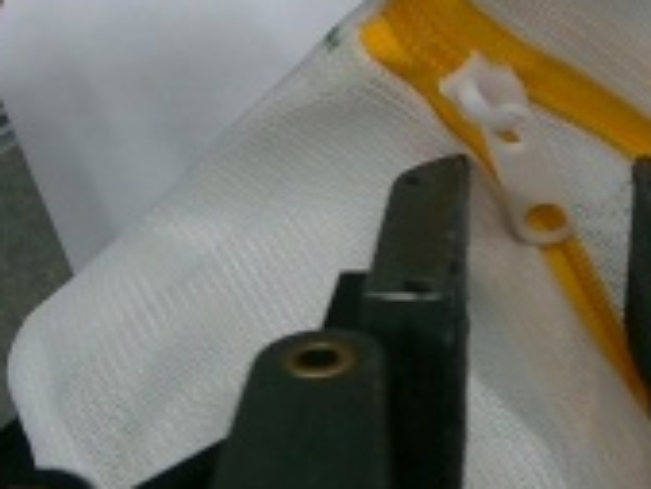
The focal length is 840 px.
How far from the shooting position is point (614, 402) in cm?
10.3

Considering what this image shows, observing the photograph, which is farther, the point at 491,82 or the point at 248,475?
the point at 491,82

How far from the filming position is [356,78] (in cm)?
12.3

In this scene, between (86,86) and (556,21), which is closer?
(556,21)

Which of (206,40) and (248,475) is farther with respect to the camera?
(206,40)

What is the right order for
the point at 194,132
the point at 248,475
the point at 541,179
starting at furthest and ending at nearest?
the point at 194,132, the point at 541,179, the point at 248,475

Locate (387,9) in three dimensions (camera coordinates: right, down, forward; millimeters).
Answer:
(10, -36, 127)

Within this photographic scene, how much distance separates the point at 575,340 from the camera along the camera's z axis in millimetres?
106

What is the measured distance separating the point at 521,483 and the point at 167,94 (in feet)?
0.405

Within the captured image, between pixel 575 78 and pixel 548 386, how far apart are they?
4.2 centimetres

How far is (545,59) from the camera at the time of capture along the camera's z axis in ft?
0.388

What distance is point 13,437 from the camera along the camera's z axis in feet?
1.333

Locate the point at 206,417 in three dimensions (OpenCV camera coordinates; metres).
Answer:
(-0.015, 0.023, 0.118)

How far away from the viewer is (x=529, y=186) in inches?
4.34

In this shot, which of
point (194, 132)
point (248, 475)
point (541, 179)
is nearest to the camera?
point (248, 475)

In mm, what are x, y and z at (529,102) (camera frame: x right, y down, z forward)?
(29, -20, 114)

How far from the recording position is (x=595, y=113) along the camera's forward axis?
0.109m

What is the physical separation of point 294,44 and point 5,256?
104.2cm

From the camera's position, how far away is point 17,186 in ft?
4.012

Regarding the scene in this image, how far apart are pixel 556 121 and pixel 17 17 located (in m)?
0.176

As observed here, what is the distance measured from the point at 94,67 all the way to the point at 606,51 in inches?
5.44

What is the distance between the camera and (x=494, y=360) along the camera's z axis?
0.362 ft

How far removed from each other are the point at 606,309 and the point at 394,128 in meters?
0.039
